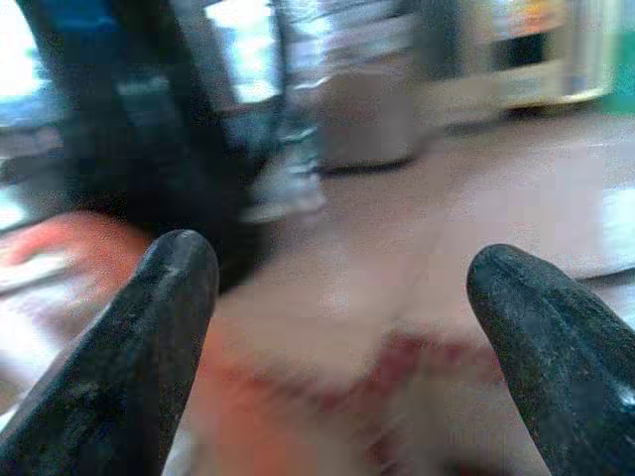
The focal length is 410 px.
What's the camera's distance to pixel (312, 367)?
21.2 cm

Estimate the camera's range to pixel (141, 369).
6.0 cm

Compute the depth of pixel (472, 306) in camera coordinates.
10.2 cm

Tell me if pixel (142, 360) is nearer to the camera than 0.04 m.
No

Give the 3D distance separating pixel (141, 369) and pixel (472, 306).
7.8 cm

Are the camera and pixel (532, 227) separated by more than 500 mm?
No

